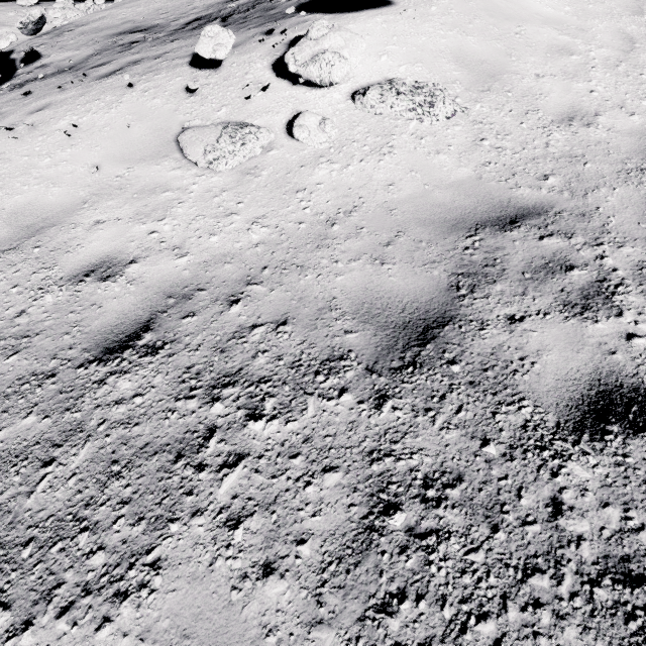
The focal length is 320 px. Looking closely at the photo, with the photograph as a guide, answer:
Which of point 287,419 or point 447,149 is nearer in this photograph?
point 287,419

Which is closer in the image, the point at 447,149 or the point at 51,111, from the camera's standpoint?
the point at 447,149

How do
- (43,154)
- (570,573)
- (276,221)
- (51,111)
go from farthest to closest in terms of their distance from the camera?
1. (51,111)
2. (43,154)
3. (276,221)
4. (570,573)

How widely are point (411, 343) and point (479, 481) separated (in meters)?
0.90

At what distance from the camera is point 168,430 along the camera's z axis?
1.96 m

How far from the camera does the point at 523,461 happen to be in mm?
1673

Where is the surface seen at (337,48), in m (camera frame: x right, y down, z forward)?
(0.19, -3.48, 4.10)

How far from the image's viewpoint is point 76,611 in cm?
143

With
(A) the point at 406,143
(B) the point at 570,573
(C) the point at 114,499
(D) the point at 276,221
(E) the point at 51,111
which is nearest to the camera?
(B) the point at 570,573

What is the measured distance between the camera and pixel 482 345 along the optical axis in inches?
85.0

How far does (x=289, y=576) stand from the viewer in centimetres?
144

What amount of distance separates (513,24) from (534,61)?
837 millimetres

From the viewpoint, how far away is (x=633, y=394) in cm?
186

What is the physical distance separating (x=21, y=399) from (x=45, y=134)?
448 centimetres

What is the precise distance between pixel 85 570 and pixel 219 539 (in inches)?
25.1

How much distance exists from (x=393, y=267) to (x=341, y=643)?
2334 mm

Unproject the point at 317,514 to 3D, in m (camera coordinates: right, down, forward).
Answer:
(-0.03, 0.94, 1.59)

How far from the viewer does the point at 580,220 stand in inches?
116

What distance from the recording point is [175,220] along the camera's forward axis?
3.46m

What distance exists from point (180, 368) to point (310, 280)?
1.22 metres

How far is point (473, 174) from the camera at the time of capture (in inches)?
144

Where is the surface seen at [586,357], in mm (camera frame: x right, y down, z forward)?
(1665, 220, 2037)

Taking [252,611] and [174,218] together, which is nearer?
[252,611]
